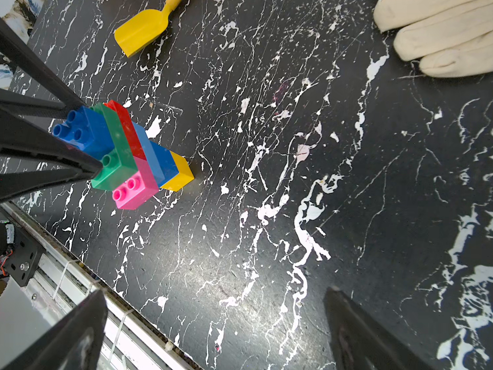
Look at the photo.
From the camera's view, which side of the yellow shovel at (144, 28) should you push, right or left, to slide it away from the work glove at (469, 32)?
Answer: Right
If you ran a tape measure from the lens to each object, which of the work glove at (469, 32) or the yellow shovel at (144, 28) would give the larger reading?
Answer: The yellow shovel
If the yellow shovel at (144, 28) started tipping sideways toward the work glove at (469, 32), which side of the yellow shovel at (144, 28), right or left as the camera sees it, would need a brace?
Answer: Right
